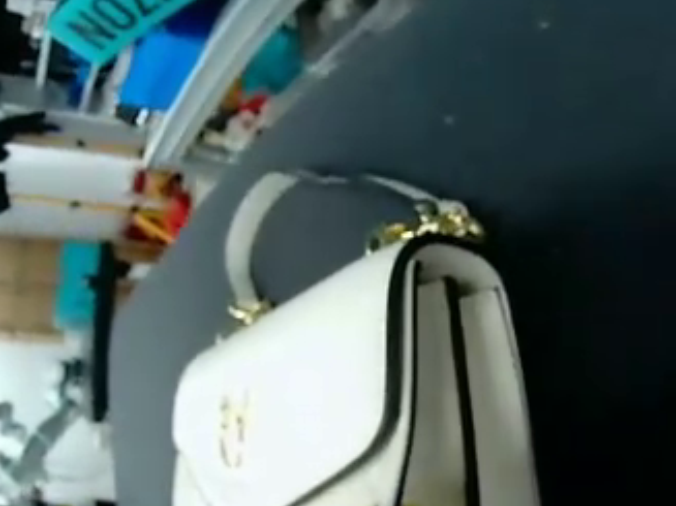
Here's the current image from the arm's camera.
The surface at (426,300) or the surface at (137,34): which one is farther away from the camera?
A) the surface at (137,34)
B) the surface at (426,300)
A) the surface at (137,34)
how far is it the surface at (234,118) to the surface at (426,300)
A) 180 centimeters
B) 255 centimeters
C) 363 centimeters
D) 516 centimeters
B) 255 centimeters
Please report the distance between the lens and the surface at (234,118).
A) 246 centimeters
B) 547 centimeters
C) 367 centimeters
A) 246 centimeters
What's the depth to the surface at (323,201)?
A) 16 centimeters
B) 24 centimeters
B) 24 centimeters
